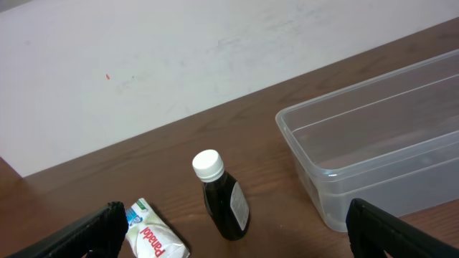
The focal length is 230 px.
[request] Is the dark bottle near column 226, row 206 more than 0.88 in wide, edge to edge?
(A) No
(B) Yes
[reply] B
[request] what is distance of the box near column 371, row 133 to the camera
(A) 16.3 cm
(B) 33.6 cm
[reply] B
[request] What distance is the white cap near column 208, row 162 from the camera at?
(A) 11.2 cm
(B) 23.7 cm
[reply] B
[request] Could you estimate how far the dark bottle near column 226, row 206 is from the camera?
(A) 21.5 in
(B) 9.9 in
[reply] B
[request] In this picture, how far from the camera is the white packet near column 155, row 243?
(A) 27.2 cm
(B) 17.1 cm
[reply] A
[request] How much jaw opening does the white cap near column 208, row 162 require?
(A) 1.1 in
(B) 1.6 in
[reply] A
